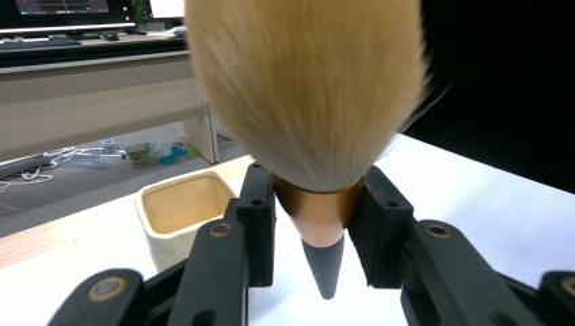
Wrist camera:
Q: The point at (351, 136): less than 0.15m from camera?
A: yes
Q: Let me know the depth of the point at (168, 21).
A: Depth: 1.83m.
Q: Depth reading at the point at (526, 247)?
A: The point at (526, 247) sits about 0.34m away.
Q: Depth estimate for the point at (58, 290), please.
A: It's about 0.30m away.
